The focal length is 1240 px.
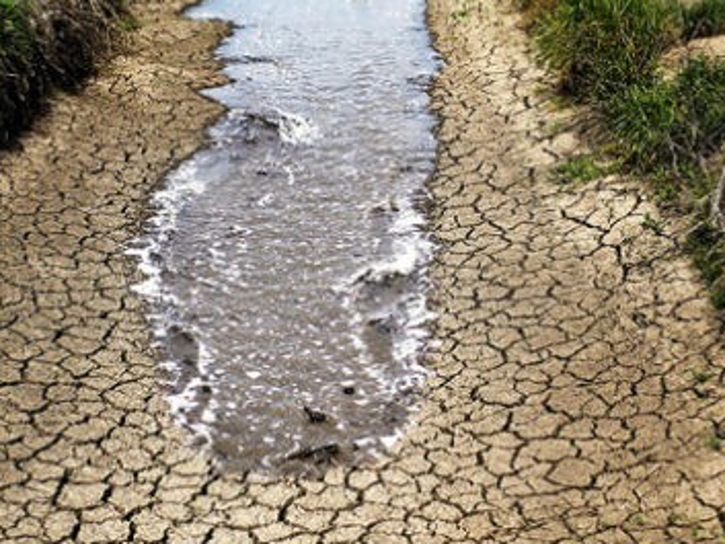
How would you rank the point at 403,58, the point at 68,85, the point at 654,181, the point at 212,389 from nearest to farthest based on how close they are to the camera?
the point at 212,389, the point at 654,181, the point at 68,85, the point at 403,58

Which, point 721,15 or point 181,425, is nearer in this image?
point 181,425

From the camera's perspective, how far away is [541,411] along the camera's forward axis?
546 cm

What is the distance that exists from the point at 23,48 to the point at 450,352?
417cm

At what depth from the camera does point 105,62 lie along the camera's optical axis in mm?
9776

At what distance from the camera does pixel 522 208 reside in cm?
734

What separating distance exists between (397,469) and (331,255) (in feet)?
7.03

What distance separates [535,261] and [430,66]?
4.11 m

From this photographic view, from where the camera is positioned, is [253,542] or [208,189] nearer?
[253,542]

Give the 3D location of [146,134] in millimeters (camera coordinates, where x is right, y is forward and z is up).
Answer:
(-1520, 8626, 969)

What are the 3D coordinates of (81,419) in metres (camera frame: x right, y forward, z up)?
(-1.22, 5.34, -0.64)

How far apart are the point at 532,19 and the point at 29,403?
6.37 meters

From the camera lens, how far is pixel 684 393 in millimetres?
5428

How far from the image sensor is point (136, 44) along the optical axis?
34.3 ft

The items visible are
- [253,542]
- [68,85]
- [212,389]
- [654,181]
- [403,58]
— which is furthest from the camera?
[403,58]

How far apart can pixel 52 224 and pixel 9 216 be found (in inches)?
9.8

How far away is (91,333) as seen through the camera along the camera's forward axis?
603cm

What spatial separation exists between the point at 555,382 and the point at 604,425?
0.40 m

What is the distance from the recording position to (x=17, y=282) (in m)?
6.36

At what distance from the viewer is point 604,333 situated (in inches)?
235

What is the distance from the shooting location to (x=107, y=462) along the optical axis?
5074 mm

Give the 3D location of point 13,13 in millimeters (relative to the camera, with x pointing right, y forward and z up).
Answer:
(-2463, 8558, 1825)

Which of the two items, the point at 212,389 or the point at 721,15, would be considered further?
the point at 721,15
